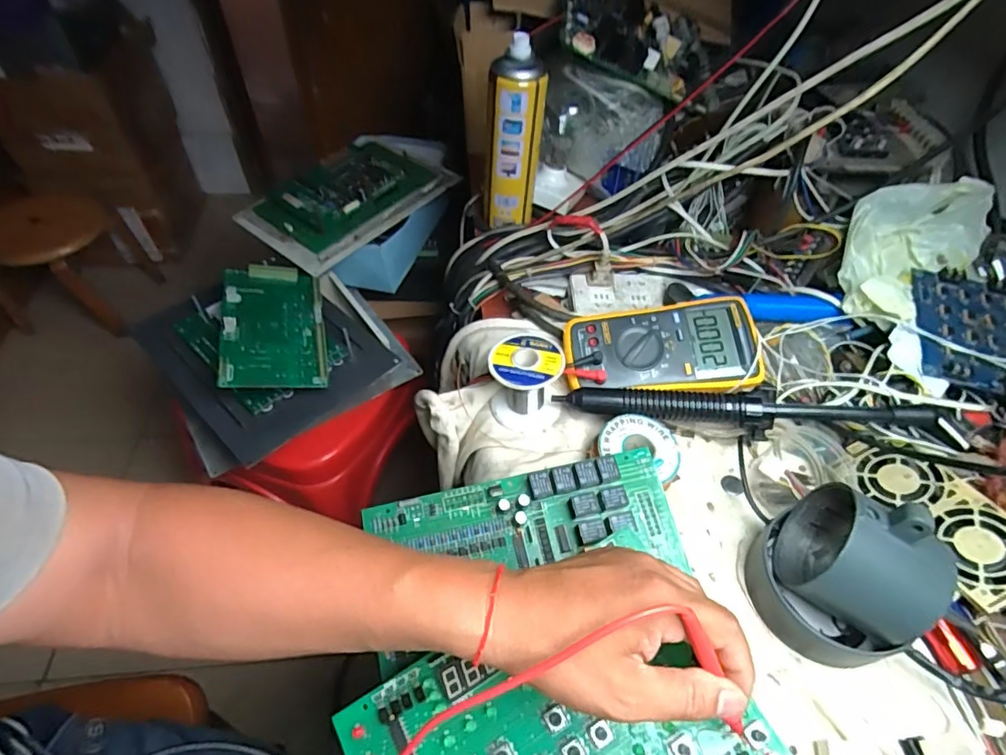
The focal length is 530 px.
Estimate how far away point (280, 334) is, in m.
0.675
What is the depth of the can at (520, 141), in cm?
63.4
